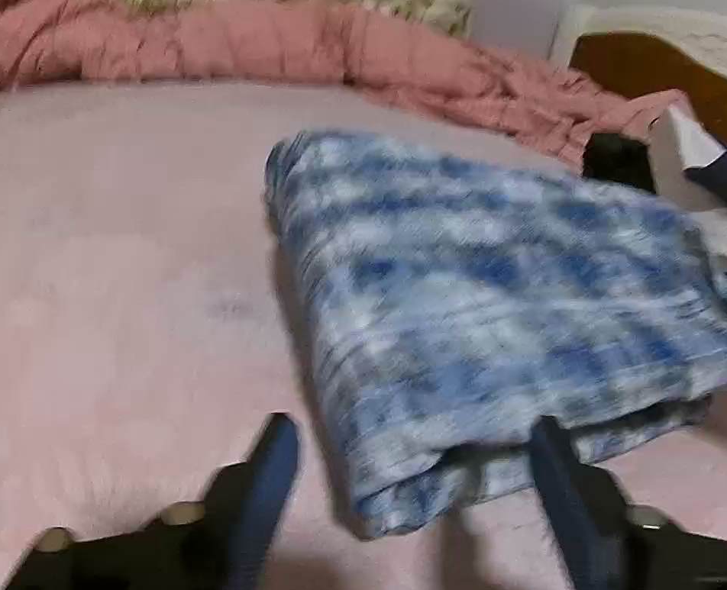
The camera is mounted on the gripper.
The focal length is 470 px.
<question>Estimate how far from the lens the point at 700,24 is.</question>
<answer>That's 97.5 centimeters.</answer>
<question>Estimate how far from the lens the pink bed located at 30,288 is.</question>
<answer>That's 21.9 centimeters.</answer>
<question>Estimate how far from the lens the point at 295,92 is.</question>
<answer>That's 87.3 centimeters.</answer>
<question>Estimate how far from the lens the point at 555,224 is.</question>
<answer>That's 22.1 centimeters.</answer>
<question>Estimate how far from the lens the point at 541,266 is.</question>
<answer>That's 19.8 centimeters.</answer>
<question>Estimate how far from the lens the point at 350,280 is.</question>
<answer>That's 17.7 centimeters.</answer>
